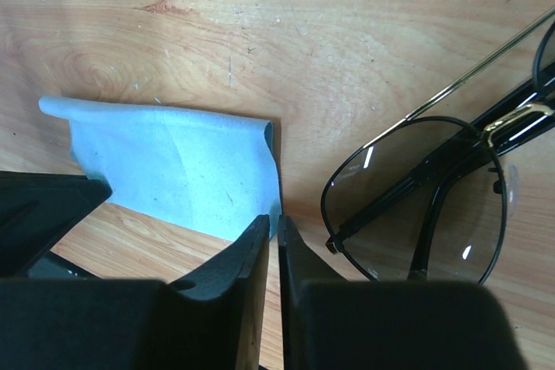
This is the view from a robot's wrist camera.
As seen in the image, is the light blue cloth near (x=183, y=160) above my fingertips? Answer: Yes.
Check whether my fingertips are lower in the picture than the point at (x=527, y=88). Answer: Yes.
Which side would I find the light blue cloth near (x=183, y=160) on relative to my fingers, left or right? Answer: left
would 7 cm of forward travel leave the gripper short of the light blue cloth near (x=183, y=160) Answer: No.
